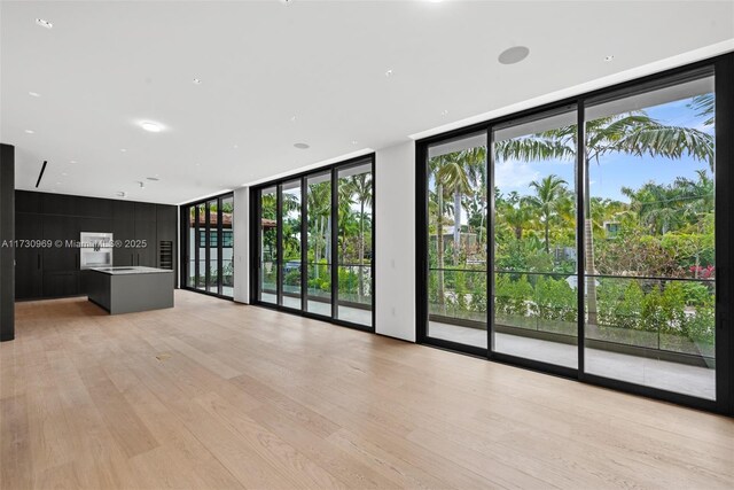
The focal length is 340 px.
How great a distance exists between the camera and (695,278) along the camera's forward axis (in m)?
3.10

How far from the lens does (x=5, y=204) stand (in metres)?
5.02

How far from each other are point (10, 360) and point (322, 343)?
3.79 meters

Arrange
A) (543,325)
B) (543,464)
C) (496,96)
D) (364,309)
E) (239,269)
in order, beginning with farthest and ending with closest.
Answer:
(239,269), (364,309), (543,325), (496,96), (543,464)

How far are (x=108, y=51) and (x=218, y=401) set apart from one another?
3.07 m

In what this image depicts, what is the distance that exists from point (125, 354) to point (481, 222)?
4.96 m

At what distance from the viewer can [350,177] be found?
21.1ft

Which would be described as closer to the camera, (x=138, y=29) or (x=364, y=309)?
(x=138, y=29)

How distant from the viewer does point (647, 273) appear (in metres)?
3.36

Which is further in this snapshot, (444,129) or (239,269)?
(239,269)

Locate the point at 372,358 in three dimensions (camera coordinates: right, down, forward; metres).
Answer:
(0.07, 1.43, 4.35)

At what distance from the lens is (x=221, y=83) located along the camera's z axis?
3314mm

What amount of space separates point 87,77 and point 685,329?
19.7 feet

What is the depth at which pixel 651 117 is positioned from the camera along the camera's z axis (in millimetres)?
3359

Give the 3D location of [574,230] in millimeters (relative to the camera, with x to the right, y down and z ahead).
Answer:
(2319, -167, 3861)

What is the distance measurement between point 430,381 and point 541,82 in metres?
3.16

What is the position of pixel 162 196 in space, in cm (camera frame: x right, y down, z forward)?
(-598, -141, 1006)

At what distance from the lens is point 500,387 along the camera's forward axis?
3434 mm

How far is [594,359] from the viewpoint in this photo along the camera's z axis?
357 cm

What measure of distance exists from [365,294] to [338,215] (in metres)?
1.57

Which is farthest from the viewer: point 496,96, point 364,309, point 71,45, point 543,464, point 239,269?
point 239,269

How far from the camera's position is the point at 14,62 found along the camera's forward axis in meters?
2.90

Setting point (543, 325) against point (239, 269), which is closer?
point (543, 325)
